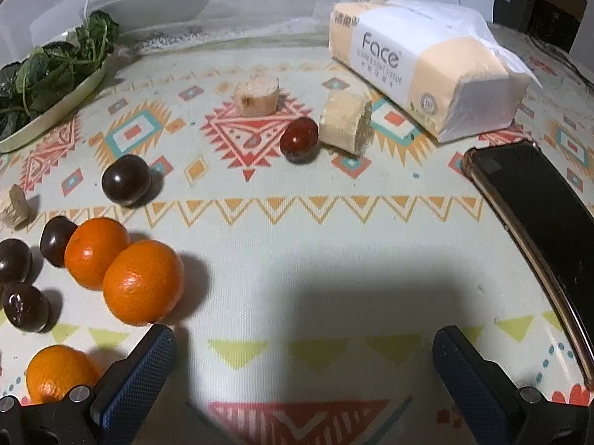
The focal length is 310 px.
Comparing the phone with the tissue pack, the nearer to the camera is the phone.
In the real scene, the tissue pack @ (425, 59) and the phone @ (560, 255) are separated by 5 inches, point to point.
The red date appears at a camera distance of 6 inches.
